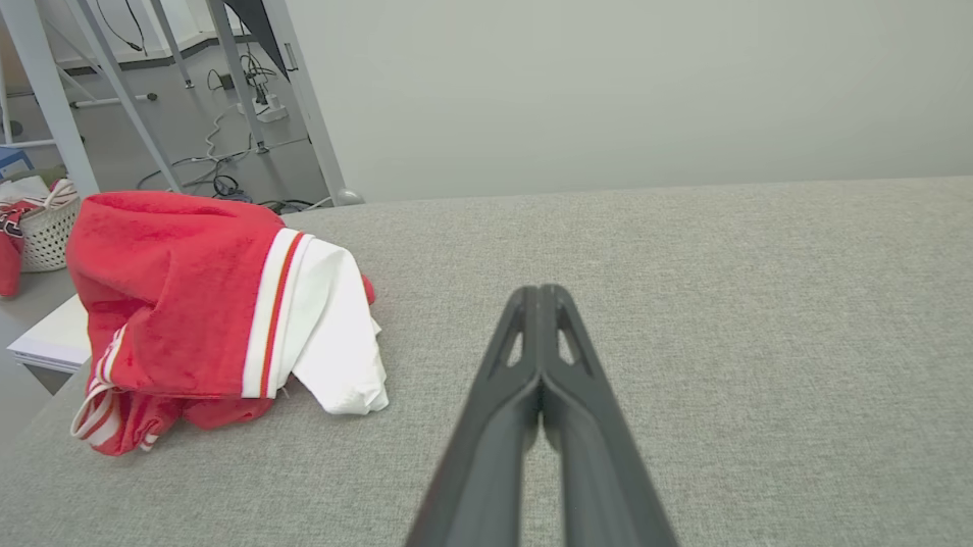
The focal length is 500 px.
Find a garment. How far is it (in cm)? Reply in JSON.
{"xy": [223, 298], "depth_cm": 25.2}
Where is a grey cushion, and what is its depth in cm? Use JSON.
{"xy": [885, 342], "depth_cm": 27.3}
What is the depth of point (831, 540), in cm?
20.0
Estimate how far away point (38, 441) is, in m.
0.291
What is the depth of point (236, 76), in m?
1.399
